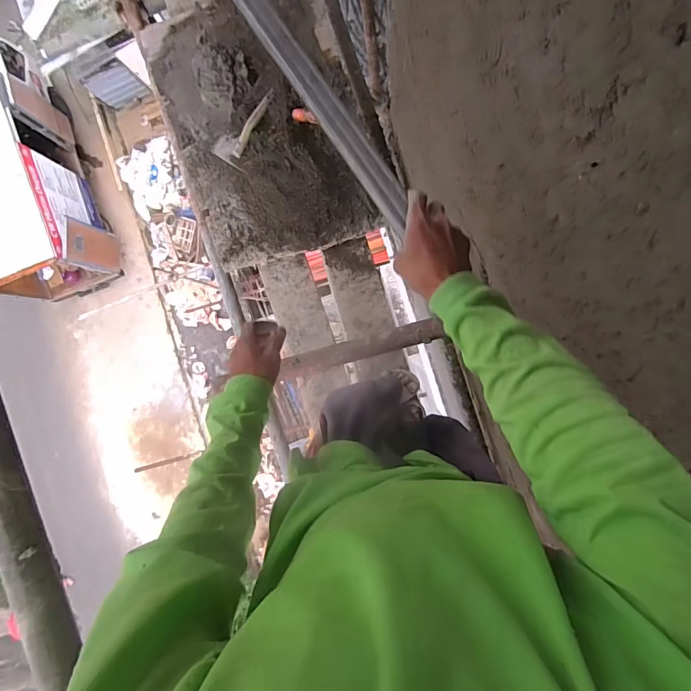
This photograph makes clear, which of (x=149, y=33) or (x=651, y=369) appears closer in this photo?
(x=651, y=369)

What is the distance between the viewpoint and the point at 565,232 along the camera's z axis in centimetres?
48.1

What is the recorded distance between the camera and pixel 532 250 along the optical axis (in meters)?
0.582

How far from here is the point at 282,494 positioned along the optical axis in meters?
0.447

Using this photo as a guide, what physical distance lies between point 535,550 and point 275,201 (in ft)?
3.821

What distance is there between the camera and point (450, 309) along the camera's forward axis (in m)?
0.402

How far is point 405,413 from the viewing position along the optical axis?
1257 mm

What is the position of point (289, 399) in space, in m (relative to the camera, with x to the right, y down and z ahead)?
(-0.174, 0.168, 1.275)

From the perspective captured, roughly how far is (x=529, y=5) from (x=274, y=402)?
111.0cm

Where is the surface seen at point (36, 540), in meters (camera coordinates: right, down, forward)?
(-0.343, 0.216, 0.458)

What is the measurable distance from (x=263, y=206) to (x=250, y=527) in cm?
104.3

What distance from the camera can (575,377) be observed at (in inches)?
13.32

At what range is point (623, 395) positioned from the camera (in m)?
0.475

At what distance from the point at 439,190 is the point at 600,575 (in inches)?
35.62

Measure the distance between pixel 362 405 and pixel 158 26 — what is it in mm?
1414

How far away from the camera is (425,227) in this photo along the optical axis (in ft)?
1.404

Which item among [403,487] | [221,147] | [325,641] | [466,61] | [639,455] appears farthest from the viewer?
[221,147]

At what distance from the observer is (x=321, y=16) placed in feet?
4.110

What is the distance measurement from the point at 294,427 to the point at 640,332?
103.7 cm

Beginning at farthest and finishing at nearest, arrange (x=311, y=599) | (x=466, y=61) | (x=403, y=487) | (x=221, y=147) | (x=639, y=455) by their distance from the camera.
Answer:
1. (x=221, y=147)
2. (x=466, y=61)
3. (x=403, y=487)
4. (x=639, y=455)
5. (x=311, y=599)

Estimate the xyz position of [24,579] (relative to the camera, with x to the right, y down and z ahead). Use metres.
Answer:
(-0.347, 0.253, 0.446)

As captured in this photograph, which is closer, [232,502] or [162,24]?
[232,502]

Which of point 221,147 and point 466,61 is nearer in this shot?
point 466,61
